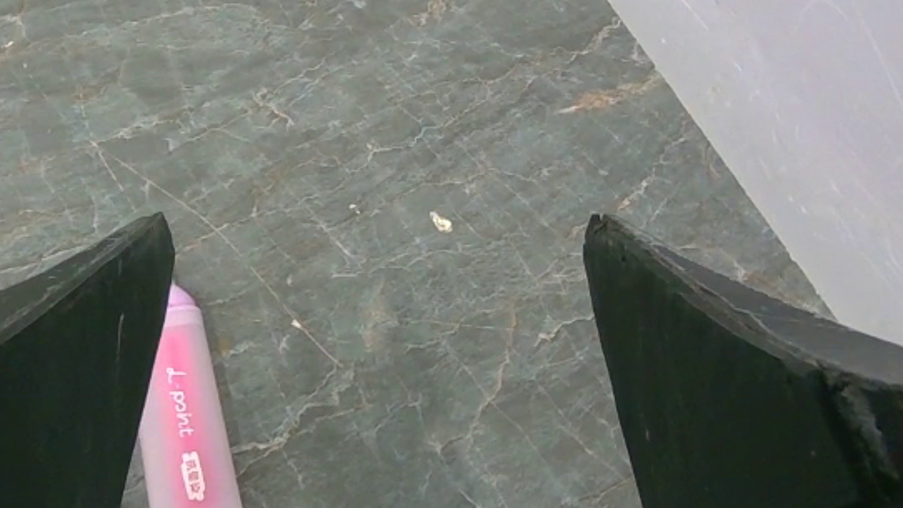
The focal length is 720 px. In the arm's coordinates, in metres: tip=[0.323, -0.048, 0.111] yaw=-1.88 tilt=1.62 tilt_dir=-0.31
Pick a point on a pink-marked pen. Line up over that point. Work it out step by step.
Pink-marked pen: at (190, 478)
Spot straight below the gripper: (319, 414)
Gap right in the image ≈ -0.035 m
Gap up in the image ≈ -0.026 m
Image right, in the arm's axes = (cos(yaw), sin(yaw)) = (cos(-1.88), sin(-1.88)) = (-0.304, -0.953)
Image up, in the arm's axes = (-sin(yaw), cos(yaw)) = (0.953, -0.304)
Move = gap right × image right + gap up × image up = -0.035 × (-0.304, -0.953) + (-0.026) × (0.953, -0.304) = (-0.014, 0.041) m
Goal = tip + move = (0.323, -0.048) + (-0.014, 0.041) = (0.309, -0.007) m
Length of the move = √((-0.014)² + 0.041²) = 0.043 m
Lined up to begin with (within 0.02 m)? 0.043 ≥ 0.02, so no
